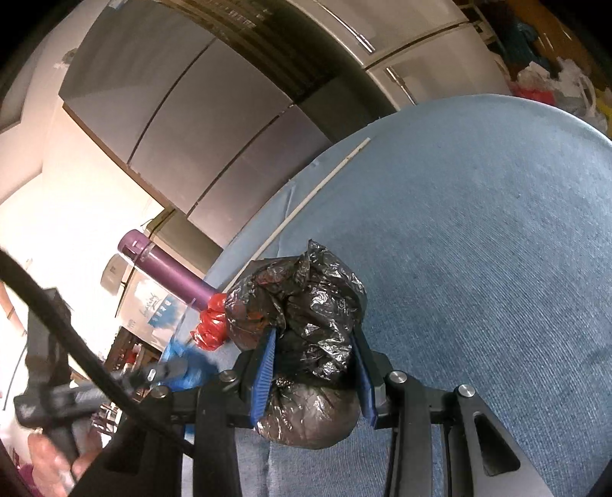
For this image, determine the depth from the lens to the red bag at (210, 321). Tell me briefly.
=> The depth is 26.8 cm.
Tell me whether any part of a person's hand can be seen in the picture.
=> Yes, some fingers are visible in the lower left corner.
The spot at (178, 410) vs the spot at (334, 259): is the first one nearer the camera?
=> Yep
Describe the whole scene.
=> The tilted view shows an indoor room with a large blue, fabric-like surface and grey cabinets behind it. A gripper in the foreground holds something dark and shiny, with red and blue crumpled items and a purple cylinder nearby. More clutter is visible at the left side and in the upper right corner.
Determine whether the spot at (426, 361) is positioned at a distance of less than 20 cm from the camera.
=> Yep
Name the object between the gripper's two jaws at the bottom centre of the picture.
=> It is a crumpled black plastic bag.
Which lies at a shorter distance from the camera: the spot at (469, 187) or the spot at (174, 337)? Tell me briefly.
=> The spot at (469, 187) is in front.
